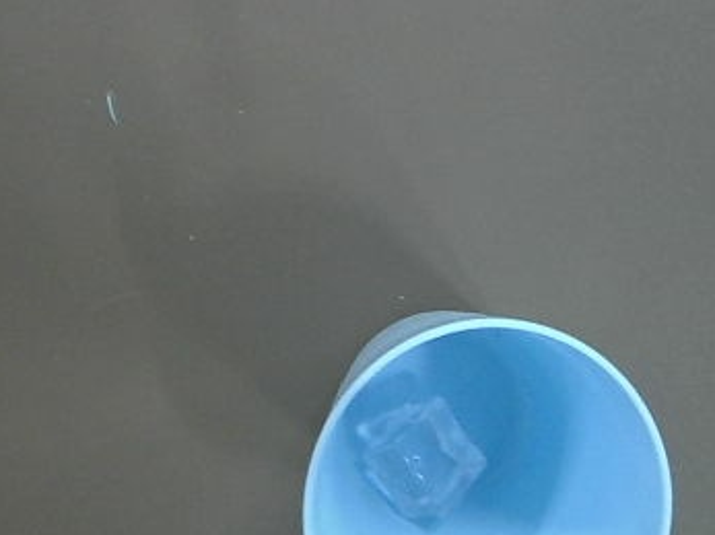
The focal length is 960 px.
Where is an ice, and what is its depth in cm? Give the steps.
Location: (421, 459)
Opposite edges: (387, 412), (454, 509)
Size in pixels = sqrt((454 - 387)**2 + (509 - 412)**2) = 118 px
True size ~ 3.3 cm
Distance = focal length * true size / size in pixels = 960 * 3.3 / 118 = 26.8 cm
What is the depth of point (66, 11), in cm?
27.1
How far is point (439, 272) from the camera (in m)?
0.278
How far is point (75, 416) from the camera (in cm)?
26.9
